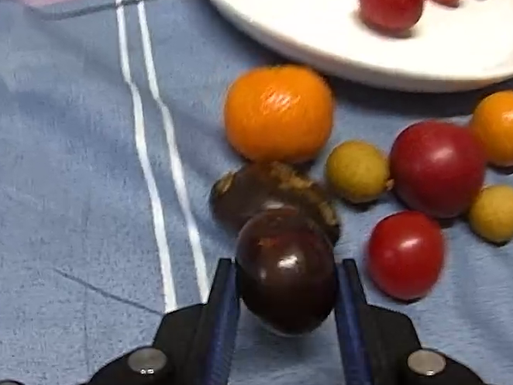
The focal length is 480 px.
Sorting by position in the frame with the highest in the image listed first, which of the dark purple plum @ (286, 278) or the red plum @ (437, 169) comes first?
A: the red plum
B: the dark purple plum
A: the red plum

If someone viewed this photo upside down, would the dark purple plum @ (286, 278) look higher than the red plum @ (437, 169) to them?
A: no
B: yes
B: yes

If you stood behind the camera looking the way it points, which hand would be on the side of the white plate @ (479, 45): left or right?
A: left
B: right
B: right

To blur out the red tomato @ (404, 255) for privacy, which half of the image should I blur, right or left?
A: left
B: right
B: right

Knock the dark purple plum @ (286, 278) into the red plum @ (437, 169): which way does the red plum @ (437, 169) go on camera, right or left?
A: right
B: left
A: right

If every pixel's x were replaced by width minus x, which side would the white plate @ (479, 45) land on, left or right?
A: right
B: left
B: left

